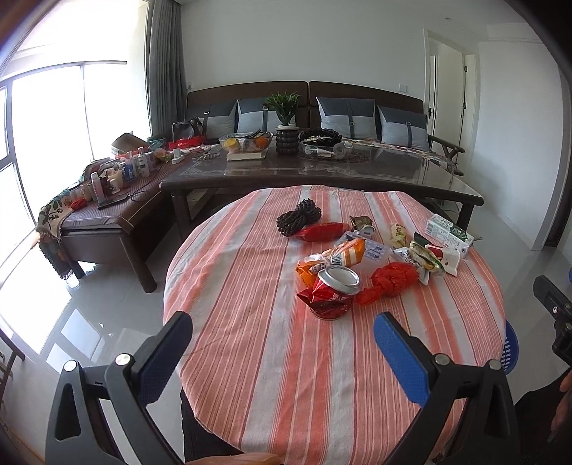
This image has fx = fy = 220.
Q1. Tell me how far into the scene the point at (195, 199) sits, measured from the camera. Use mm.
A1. Depth: 1026 millimeters.

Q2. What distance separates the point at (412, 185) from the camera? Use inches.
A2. Close to 25.3 inches.

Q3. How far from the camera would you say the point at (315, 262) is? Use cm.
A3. Estimated at 32.4 centimeters.

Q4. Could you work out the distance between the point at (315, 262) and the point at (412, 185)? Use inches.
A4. I get 22.3 inches.

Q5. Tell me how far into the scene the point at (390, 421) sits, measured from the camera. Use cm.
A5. The depth is 15.5 centimeters.

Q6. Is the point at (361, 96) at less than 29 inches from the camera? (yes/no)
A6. No

